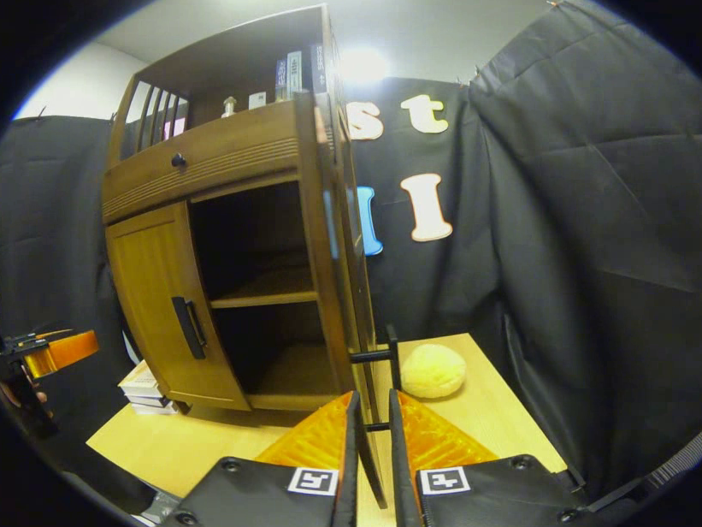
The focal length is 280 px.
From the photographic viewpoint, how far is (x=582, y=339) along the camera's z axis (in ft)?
2.002

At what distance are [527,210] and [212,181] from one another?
977 mm

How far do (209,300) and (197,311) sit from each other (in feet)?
0.117

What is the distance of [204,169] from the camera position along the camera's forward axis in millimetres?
405

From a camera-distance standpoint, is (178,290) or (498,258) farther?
(498,258)

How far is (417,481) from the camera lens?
0.178ft

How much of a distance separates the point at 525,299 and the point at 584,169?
1.821 feet

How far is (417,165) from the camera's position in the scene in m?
1.104

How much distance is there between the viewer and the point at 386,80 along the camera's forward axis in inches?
44.30

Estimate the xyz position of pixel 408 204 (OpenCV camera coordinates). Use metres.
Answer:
(0.238, -0.287, 1.112)

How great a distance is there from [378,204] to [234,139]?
2.568 ft

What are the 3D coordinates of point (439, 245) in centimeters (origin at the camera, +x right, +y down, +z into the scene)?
(37.3, -8.8, 111.7)

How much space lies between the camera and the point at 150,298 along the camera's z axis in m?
0.469

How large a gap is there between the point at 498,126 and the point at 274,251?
3.522 ft

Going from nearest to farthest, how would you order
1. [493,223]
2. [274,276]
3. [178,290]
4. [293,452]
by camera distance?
[293,452] → [178,290] → [274,276] → [493,223]

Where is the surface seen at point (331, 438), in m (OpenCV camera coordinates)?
(-0.009, 0.077, 0.086)

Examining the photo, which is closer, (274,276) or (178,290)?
(178,290)

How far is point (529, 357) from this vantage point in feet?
2.649

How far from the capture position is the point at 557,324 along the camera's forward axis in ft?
2.315

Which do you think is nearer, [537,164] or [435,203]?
[537,164]

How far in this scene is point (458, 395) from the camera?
0.604m

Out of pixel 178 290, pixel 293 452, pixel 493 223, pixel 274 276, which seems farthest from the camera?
pixel 493 223

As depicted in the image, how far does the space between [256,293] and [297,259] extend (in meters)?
0.291
